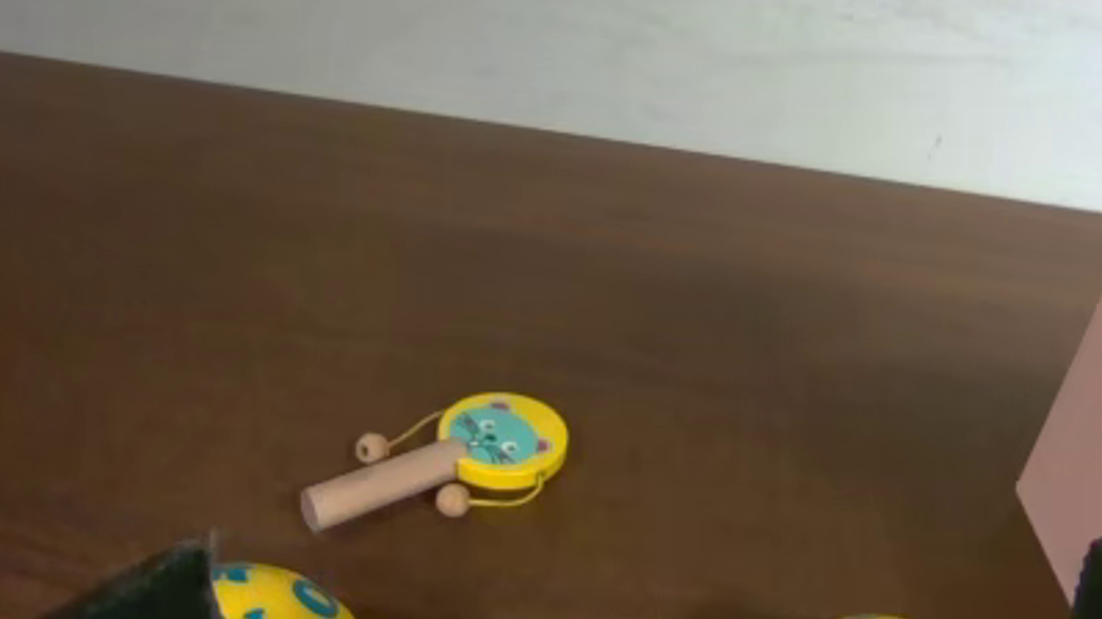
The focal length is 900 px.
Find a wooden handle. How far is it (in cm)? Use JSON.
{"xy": [343, 496], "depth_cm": 30.0}
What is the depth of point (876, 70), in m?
0.586
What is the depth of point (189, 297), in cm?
41.2
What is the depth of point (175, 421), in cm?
34.3
